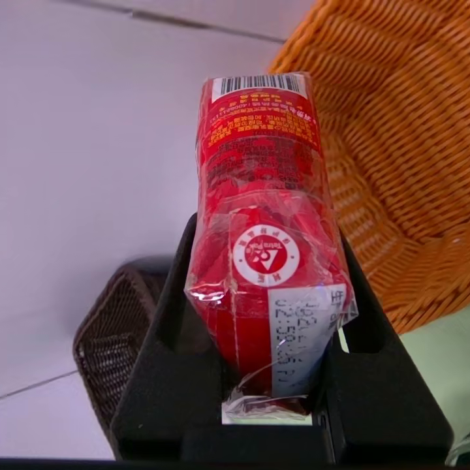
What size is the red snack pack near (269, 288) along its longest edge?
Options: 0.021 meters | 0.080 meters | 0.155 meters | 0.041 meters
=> 0.080 meters
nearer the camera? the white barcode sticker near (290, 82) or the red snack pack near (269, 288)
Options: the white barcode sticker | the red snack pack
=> the red snack pack
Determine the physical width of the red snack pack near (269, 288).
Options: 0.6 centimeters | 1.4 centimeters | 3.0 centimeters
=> 3.0 centimeters
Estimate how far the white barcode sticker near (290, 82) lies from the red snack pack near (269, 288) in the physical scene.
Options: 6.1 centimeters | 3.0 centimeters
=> 6.1 centimeters
